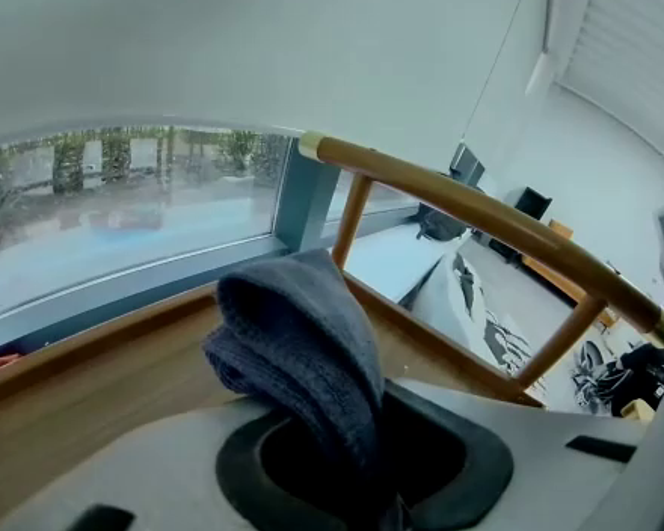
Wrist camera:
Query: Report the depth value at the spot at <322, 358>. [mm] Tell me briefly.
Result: Maybe 79 mm.
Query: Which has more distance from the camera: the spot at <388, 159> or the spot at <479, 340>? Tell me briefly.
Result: The spot at <479, 340> is the more distant one.
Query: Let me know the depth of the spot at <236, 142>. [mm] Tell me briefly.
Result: The depth is 486 mm.
